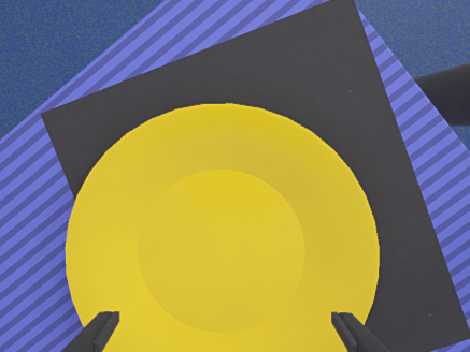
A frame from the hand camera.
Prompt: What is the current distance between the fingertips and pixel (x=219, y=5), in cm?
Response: Roughly 19.3 cm.

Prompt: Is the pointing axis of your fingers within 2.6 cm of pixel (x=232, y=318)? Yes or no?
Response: No.

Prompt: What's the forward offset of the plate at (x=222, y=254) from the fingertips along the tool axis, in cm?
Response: Roughly 10.8 cm.

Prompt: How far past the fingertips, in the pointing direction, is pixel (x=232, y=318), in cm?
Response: Roughly 10.9 cm.

